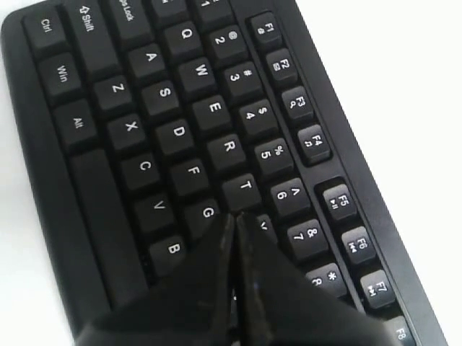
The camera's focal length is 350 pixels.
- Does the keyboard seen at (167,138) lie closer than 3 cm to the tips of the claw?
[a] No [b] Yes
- a
